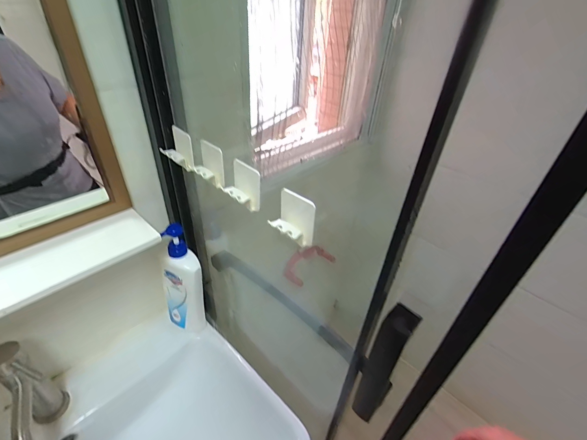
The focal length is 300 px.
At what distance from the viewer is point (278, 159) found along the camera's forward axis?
808 millimetres

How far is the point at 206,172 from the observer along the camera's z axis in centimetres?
43.0

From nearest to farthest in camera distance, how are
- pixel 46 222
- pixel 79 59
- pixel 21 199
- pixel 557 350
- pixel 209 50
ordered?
pixel 79 59 < pixel 46 222 < pixel 209 50 < pixel 557 350 < pixel 21 199

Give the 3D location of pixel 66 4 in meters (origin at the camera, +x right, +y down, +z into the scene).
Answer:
(-0.274, -0.260, 0.361)

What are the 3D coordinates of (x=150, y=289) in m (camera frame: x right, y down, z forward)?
(-0.324, 0.158, 0.677)

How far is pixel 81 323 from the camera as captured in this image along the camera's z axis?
0.61m

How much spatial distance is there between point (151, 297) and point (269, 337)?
11.12 inches

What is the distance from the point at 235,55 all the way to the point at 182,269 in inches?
16.87

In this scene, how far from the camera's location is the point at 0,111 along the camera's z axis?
80.0cm

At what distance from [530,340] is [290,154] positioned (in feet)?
2.36

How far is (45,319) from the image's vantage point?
57.6 cm

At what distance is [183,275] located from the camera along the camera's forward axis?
1.964 ft

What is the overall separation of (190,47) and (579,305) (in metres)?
0.83

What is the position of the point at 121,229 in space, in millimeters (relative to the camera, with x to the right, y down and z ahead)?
(-293, 16, 509)

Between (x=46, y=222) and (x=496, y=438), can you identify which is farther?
(x=46, y=222)

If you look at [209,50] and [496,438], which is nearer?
[496,438]

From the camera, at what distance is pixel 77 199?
478mm

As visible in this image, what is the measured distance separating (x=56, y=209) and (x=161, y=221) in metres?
0.17

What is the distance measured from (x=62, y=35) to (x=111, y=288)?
1.581ft

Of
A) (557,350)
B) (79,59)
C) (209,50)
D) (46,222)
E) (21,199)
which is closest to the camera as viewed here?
(79,59)

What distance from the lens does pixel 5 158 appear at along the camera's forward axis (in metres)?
0.85

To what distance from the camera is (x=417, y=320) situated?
0.32m

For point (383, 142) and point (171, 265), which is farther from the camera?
point (383, 142)
